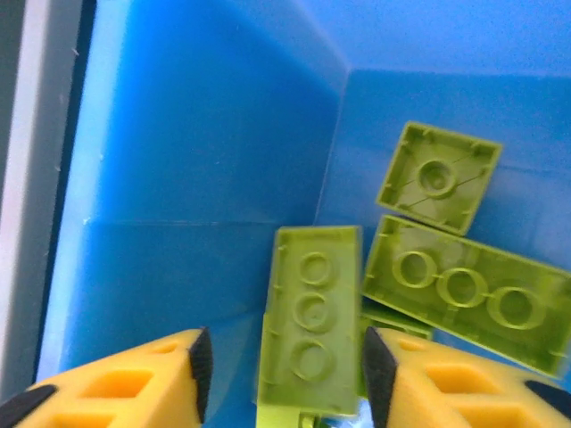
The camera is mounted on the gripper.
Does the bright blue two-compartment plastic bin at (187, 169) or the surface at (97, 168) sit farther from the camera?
The bright blue two-compartment plastic bin at (187, 169)
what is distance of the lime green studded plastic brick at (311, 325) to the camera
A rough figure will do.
12cm
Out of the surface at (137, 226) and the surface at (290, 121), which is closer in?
The surface at (137, 226)
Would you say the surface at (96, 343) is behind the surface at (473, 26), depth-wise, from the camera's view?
No
